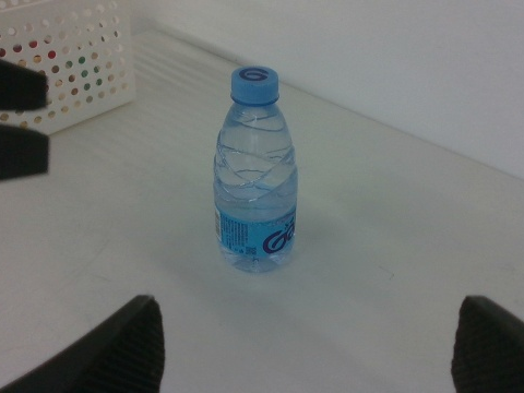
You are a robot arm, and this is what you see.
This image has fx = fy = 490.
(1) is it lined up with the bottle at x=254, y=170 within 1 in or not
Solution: No.
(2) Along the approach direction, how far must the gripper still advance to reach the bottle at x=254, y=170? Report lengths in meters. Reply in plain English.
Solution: In the pointing direction, the distance still to close between the jaws and the bottle at x=254, y=170 is 0.229 m.
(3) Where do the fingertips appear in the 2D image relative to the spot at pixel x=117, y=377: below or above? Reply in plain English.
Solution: In the 2D image, the fingertips are above the spot at pixel x=117, y=377.
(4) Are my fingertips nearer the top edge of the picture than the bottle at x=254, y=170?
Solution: No.
